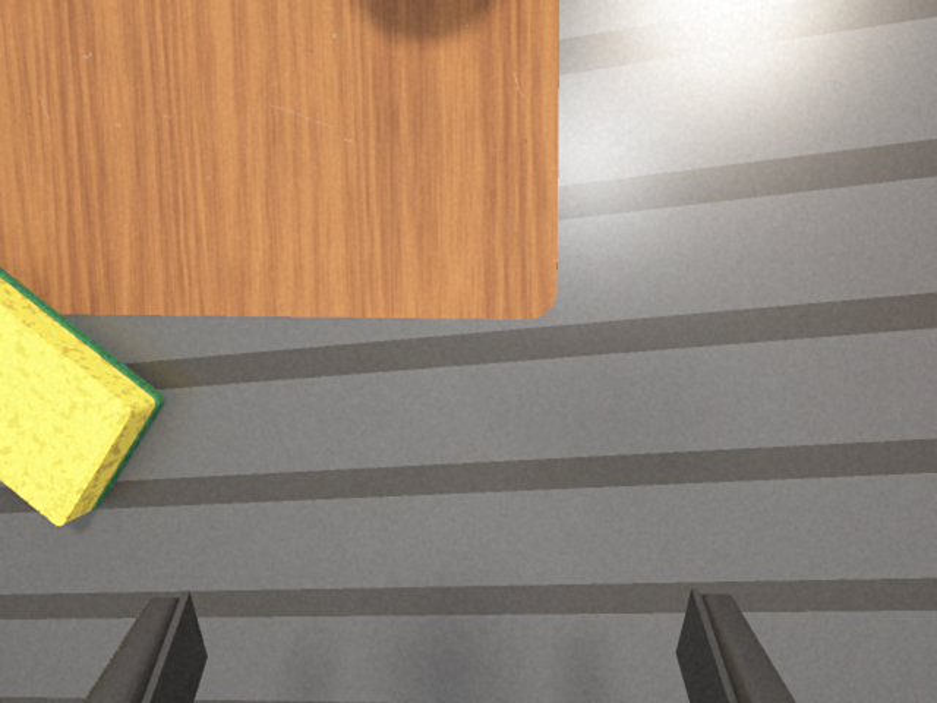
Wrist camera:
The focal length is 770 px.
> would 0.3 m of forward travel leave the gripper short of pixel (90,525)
No
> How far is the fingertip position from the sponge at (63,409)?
0.236 m
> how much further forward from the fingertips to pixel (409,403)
0.162 m
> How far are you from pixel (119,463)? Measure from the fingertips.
0.243 m
